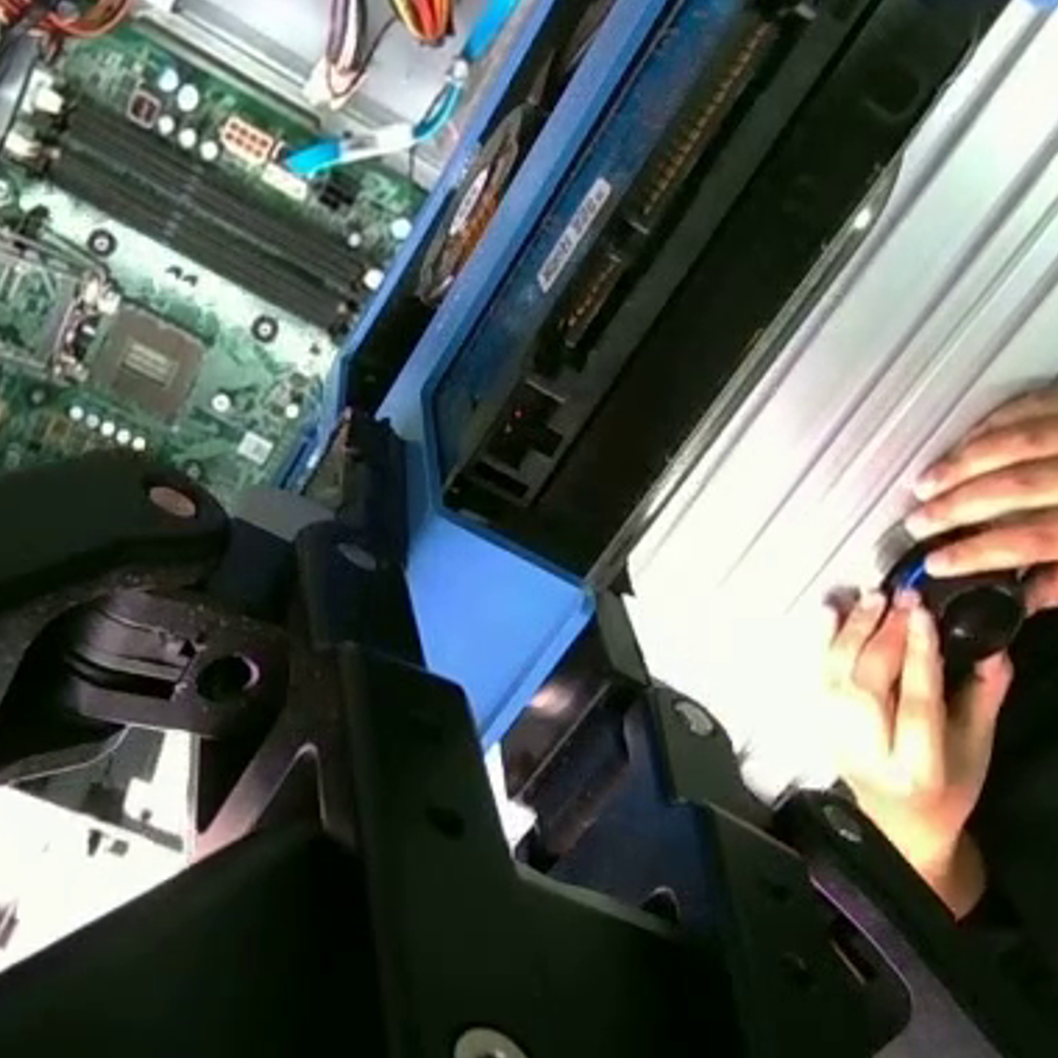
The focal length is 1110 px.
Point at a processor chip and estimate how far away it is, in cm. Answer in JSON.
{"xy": [146, 360], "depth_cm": 47.8}
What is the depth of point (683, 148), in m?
0.12
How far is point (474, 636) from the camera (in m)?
0.14
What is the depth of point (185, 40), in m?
0.42
